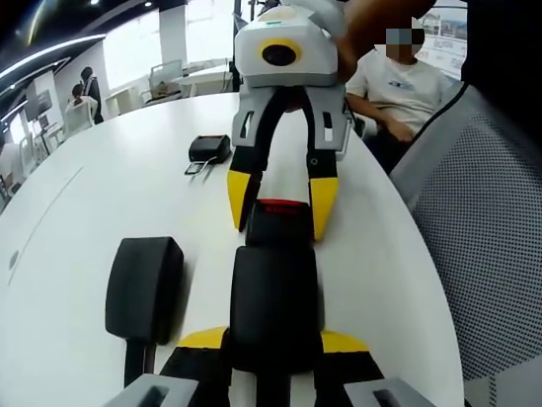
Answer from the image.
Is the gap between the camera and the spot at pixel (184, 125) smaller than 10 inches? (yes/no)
No.

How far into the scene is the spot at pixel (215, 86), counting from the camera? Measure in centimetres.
182.0 centimetres.

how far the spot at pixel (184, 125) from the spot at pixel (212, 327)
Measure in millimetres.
406 millimetres.

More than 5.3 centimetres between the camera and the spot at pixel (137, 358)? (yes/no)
Yes.

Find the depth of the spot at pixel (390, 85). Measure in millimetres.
669 millimetres.

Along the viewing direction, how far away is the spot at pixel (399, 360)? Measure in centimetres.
9.3 centimetres.

